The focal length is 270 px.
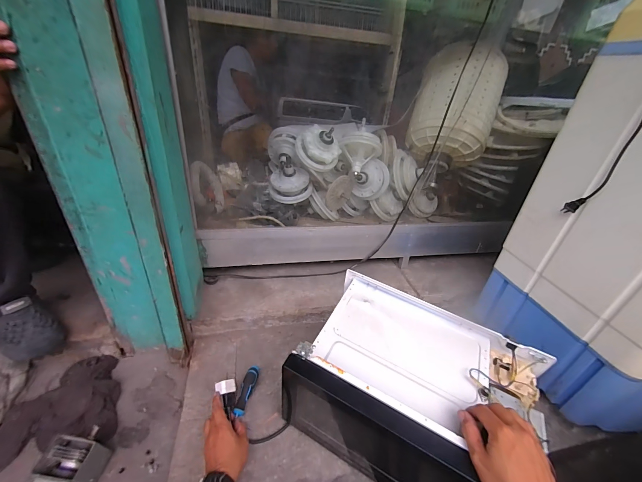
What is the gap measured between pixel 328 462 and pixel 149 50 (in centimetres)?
86.4

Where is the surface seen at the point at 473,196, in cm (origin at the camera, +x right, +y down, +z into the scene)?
(68.5, -20.0, 121.5)

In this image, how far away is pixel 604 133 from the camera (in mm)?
556

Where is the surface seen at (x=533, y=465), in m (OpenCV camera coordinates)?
(0.267, 0.282, 0.341)

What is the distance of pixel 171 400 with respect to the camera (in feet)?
2.269

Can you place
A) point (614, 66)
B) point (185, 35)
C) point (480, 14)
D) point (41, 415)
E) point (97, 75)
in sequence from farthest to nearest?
1. point (185, 35)
2. point (480, 14)
3. point (41, 415)
4. point (614, 66)
5. point (97, 75)

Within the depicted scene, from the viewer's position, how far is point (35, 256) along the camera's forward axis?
89.7cm

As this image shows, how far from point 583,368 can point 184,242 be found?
3.247ft

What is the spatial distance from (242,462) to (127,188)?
0.559m

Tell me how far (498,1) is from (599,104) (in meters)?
0.421

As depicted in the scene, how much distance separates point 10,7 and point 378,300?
0.802 meters

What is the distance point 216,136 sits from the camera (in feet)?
5.837

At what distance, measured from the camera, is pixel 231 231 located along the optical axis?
87.1 cm

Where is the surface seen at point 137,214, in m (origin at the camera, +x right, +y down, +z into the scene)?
(-0.354, -0.051, 0.522)

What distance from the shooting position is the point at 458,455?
38.8cm

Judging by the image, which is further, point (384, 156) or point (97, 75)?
point (384, 156)

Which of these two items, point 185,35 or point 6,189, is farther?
point 185,35

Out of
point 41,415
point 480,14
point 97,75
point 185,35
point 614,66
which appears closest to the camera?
point 97,75

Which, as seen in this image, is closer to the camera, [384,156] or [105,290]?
[105,290]

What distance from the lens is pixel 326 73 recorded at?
729 millimetres

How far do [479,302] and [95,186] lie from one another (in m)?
1.085

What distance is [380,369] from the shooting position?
0.518 m

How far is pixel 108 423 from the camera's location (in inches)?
24.34
